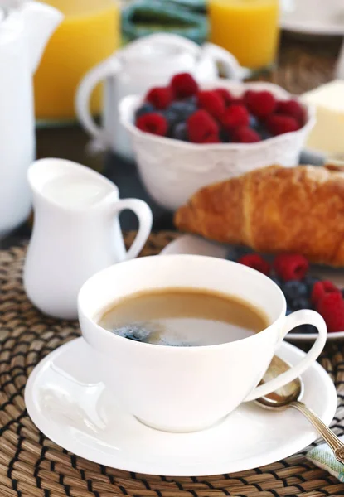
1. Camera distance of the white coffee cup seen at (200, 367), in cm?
approximately 55.0 cm
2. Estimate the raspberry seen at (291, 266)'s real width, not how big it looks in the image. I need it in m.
approximately 0.021 m
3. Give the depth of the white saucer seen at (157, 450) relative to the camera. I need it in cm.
approximately 56.8 cm
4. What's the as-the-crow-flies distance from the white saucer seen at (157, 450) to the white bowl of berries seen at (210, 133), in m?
approximately 0.270 m
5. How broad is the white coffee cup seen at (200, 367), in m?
approximately 0.115 m
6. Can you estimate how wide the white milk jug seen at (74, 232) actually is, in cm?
approximately 6.4 cm
